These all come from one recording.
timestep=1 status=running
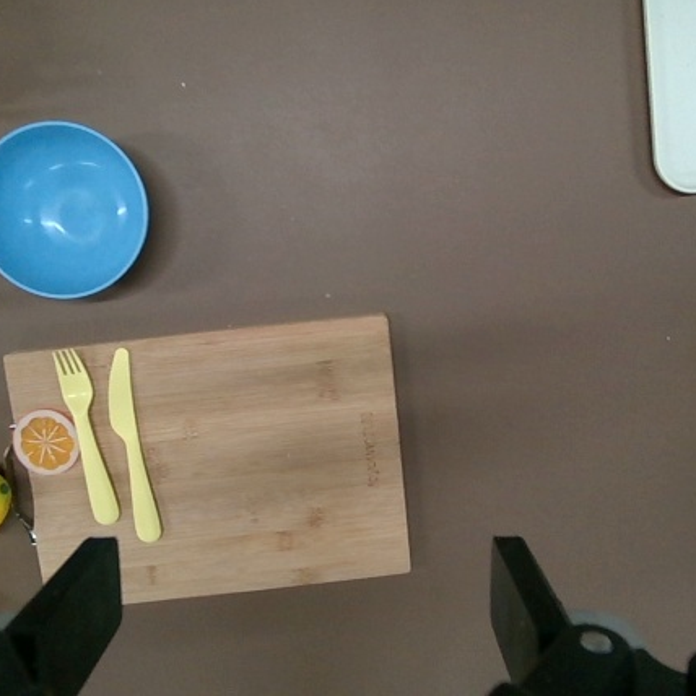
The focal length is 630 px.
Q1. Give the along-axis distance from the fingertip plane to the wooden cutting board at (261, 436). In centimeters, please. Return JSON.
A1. {"estimate_cm": 37.9}

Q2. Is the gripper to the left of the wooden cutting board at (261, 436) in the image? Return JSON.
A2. {"estimate": false}

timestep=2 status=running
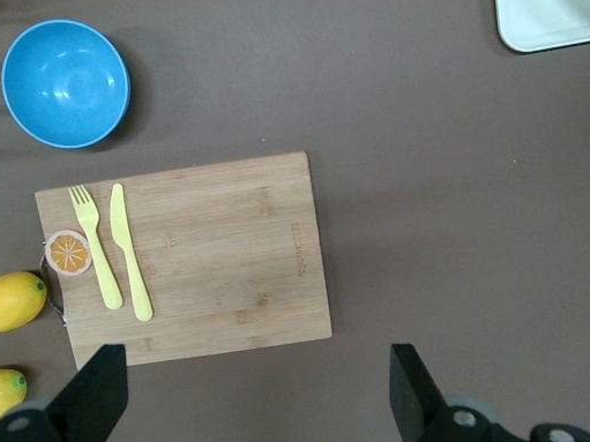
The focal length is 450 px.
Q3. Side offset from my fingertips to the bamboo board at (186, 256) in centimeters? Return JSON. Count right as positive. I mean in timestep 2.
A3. {"right_cm": -11.4}

